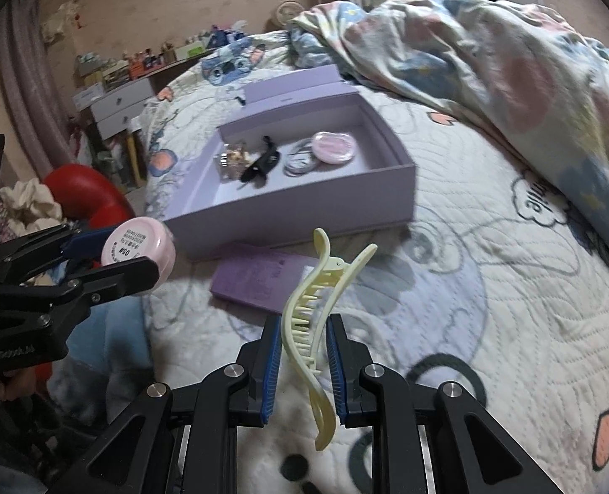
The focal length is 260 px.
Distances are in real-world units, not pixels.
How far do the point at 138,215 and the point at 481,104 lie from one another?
1525mm

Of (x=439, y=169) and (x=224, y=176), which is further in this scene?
(x=224, y=176)

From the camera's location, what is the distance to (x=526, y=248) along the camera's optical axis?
0.596ft

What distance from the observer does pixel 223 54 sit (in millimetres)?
648

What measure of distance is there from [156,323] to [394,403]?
21.7cm

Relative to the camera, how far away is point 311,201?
0.198 meters

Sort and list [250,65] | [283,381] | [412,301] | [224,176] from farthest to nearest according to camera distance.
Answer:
[250,65]
[224,176]
[412,301]
[283,381]

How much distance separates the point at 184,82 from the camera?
618mm

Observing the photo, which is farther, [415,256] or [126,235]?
[415,256]

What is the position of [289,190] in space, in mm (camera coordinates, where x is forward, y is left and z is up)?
(190, 11, 42)

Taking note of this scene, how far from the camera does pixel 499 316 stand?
0.515 ft

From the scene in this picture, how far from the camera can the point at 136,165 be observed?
4.505 ft

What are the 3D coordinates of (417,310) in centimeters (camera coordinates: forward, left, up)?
(18.0, -8.6, -4.8)

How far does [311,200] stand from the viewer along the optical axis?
0.648 ft

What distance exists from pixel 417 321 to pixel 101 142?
5.992ft

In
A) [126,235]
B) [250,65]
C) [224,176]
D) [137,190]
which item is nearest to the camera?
[126,235]

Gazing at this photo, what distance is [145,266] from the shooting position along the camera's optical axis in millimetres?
117

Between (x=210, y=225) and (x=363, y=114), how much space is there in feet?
0.864

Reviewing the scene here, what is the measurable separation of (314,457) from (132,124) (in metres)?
0.824

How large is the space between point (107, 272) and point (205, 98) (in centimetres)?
67.8

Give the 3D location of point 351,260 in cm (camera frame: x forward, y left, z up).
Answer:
(21.1, -3.8, -1.1)

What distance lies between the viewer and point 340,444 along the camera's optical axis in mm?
125

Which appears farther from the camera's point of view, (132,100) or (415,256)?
(132,100)
